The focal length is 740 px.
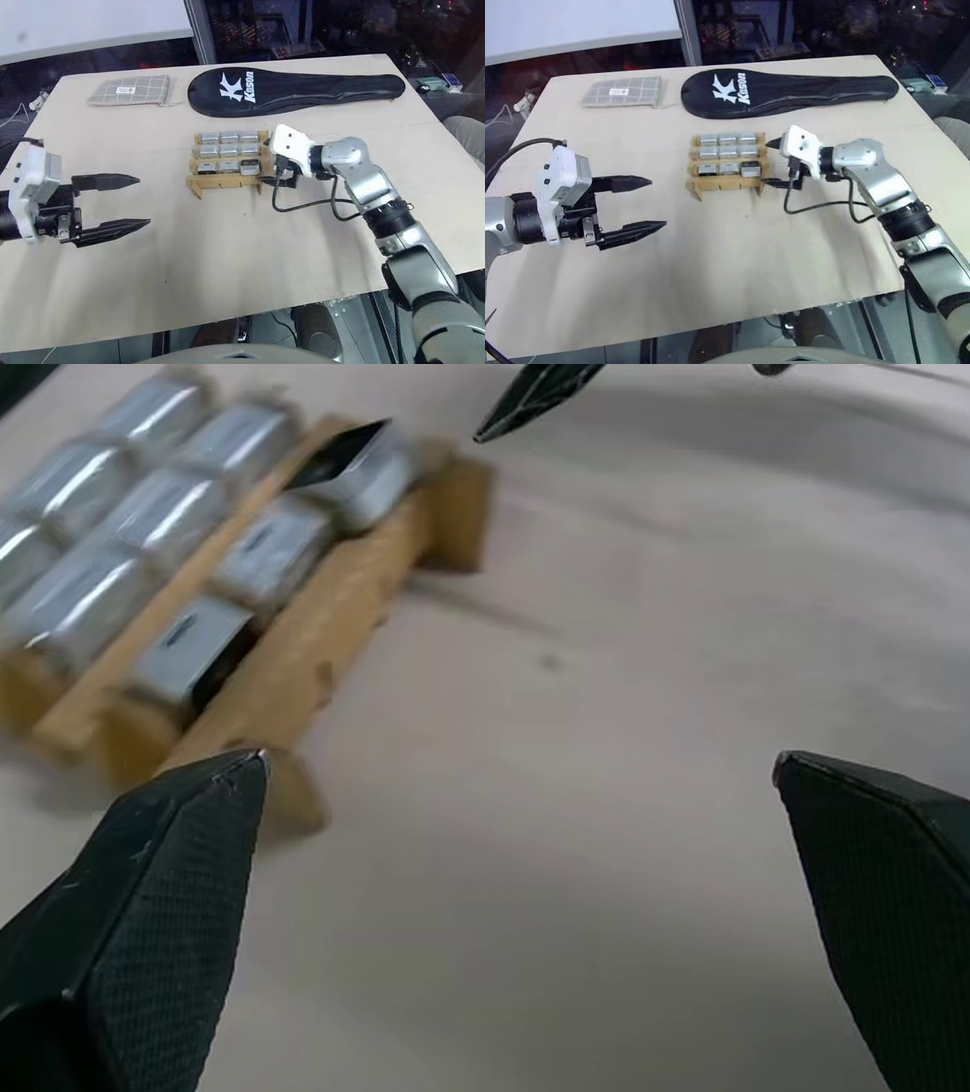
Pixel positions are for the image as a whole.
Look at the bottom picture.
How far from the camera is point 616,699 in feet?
0.897

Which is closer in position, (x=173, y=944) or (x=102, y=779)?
(x=173, y=944)

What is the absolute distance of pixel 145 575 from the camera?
24.1 centimetres

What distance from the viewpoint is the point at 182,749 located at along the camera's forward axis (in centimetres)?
21.0

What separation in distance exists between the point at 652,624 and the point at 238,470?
16.7 centimetres

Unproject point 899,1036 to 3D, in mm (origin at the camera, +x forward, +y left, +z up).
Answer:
(75, -41, -31)

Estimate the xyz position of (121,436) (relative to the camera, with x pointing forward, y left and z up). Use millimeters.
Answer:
(275, 139, 112)

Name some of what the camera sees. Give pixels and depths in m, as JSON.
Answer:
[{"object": "tray", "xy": [359, 598], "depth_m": 0.260}]

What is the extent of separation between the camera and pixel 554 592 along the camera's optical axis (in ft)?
0.988

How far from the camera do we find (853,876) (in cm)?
8.5

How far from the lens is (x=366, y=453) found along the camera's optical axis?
0.839 ft

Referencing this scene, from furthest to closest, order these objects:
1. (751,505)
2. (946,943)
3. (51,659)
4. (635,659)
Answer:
(751,505), (635,659), (51,659), (946,943)

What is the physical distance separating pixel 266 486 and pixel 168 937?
241 mm

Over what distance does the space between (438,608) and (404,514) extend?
40 mm

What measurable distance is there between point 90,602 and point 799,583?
26.8 cm

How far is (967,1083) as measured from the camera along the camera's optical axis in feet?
0.216

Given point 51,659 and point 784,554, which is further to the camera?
point 784,554

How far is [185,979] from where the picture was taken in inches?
2.77
